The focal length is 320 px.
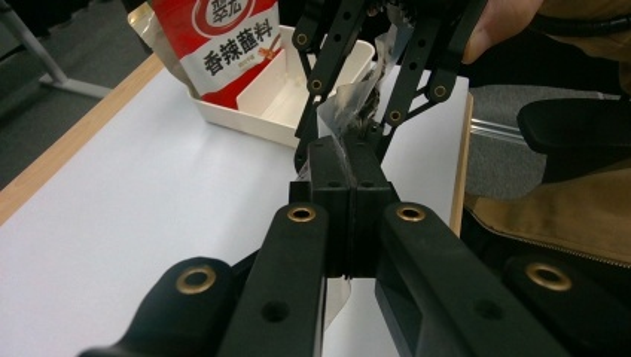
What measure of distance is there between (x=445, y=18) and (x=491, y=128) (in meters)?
1.38

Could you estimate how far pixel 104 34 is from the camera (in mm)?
1969

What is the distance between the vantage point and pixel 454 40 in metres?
0.14

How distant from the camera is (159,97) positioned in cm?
52.4

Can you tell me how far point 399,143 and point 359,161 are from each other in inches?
13.93

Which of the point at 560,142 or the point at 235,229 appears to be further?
the point at 560,142

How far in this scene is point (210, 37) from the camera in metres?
0.39

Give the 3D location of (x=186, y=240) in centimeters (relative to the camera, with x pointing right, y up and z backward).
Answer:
(-14.6, -7.0, -36.6)

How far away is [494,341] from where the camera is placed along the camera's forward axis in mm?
44

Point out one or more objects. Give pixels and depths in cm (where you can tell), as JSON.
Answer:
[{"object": "red packet", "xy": [222, 45], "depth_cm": 40.3}, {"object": "clear plastic bag", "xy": [353, 103]}, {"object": "white tray", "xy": [252, 119], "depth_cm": 41.2}]

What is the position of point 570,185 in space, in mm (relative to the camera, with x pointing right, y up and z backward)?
(329, -8, -413)

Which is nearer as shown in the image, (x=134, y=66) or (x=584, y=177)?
(x=584, y=177)

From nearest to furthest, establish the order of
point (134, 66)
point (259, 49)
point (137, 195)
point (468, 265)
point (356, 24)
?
point (468, 265)
point (356, 24)
point (137, 195)
point (259, 49)
point (134, 66)

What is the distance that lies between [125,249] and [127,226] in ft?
0.10

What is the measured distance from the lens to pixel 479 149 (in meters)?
1.28

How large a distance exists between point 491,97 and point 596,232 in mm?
1275

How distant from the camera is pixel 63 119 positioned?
1.52 meters

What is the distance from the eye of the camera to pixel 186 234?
37.0 cm
